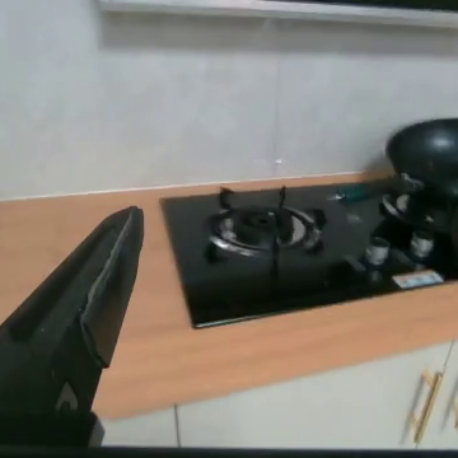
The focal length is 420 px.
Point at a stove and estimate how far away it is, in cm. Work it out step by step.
Location: (284, 249)
Opposite edges: (177, 265), (449, 214)
Apparent span = √((449 − 177)² + (265 − 214)²) = 277 px
True span ≈ 47.3 cm
Distance from the camera = focal length × true span ÷ apparent span = 420 × 47.3 ÷ 277 = 71.7 cm
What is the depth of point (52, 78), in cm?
80.2
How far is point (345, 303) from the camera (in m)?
0.603
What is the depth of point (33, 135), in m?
0.841
